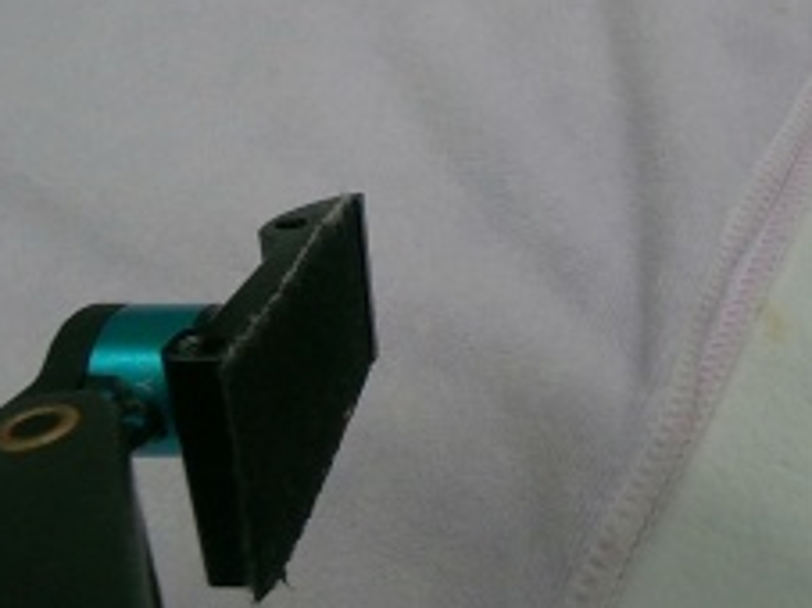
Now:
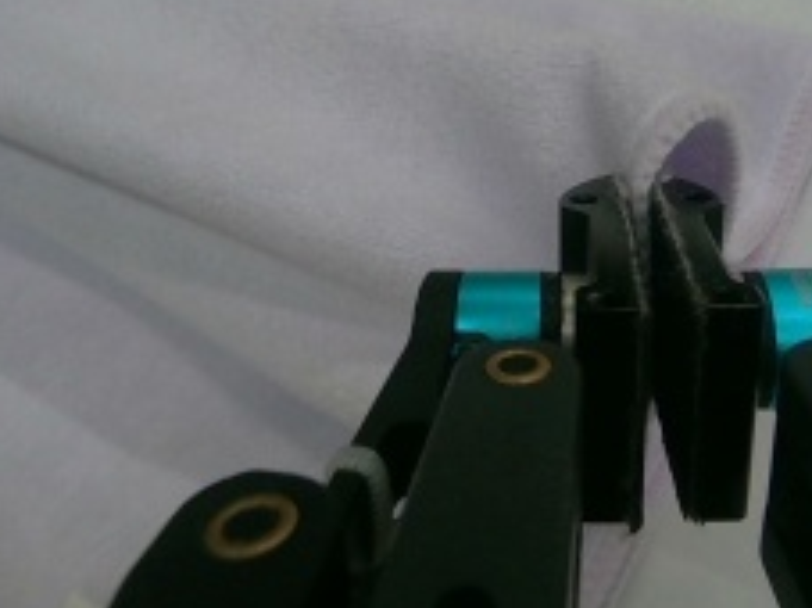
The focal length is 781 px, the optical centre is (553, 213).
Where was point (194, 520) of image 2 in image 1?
on the gripper
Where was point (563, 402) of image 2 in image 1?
on the gripper
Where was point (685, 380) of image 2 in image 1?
on the gripper
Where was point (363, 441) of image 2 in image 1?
on the gripper
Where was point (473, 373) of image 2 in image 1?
on the gripper
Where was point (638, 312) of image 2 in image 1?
on the gripper
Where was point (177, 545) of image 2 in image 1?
on the gripper
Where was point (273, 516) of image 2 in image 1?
on the gripper
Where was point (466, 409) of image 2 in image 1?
on the gripper
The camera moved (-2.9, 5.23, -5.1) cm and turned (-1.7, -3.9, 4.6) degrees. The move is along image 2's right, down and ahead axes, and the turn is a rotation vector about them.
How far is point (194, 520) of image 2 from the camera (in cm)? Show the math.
In image 1: it moves with the camera, so can't triangulate
Estimated depth: about 5.5 cm
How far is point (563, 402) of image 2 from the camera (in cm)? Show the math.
In image 1: it moves with the camera, so can't triangulate
Estimated depth: about 6.5 cm
